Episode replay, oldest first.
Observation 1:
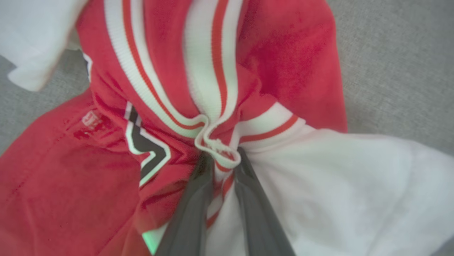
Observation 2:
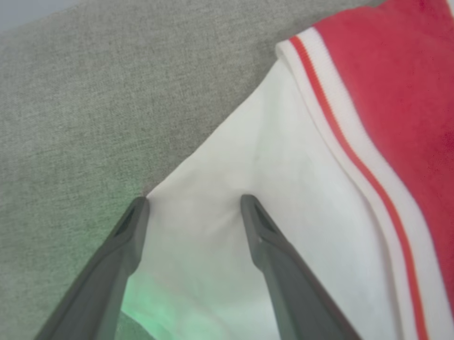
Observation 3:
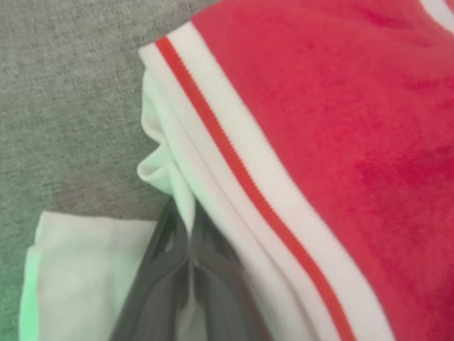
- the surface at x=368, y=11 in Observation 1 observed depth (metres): 0.11
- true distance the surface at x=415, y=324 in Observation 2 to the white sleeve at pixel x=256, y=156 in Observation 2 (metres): 0.11
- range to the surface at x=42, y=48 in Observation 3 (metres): 0.11
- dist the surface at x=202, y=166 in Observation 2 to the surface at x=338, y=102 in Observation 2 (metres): 0.07
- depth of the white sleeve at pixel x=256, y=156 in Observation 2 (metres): 0.12
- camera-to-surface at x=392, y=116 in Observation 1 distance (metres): 0.10
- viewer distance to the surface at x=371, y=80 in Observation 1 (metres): 0.10
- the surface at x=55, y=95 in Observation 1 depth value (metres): 0.10
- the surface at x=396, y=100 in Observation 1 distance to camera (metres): 0.10
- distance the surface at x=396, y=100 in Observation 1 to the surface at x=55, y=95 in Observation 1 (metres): 0.21
